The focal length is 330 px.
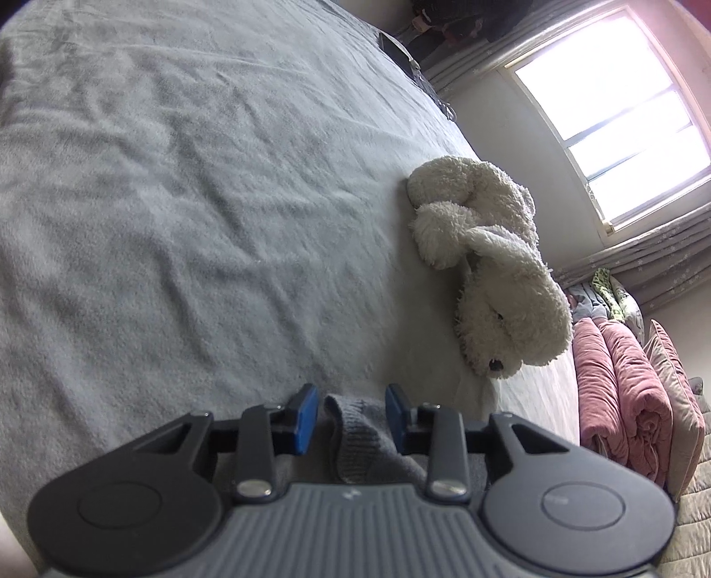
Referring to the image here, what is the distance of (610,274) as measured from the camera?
169.4cm

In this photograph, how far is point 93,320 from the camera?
91 mm

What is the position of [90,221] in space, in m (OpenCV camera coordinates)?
(-0.104, -0.037, 0.099)

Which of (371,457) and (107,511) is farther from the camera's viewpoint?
(371,457)

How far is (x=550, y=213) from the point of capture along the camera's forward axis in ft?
6.266

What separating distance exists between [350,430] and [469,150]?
118.0cm

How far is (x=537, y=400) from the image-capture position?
457 millimetres

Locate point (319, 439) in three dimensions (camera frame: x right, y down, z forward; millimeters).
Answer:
(-14, 56, 139)

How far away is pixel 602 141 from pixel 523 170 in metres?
0.723

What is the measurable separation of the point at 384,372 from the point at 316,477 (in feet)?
0.289

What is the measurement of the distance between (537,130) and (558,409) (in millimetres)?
2040

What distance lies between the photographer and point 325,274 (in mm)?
195

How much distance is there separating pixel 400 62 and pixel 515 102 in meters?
1.345

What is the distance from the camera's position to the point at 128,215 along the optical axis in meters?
0.114

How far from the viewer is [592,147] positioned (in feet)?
5.522

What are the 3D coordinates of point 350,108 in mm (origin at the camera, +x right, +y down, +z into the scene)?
(0, -245, 344)

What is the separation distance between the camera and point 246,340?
0.461 ft

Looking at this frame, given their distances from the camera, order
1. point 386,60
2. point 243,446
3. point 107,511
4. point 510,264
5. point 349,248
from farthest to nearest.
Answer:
1. point 386,60
2. point 510,264
3. point 349,248
4. point 243,446
5. point 107,511

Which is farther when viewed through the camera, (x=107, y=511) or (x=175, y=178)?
(x=175, y=178)

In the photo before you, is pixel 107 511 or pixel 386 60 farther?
pixel 386 60

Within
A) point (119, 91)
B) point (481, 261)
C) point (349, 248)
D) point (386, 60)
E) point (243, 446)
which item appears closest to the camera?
point (243, 446)

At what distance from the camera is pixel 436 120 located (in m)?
0.783

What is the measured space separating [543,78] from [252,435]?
8.880 feet
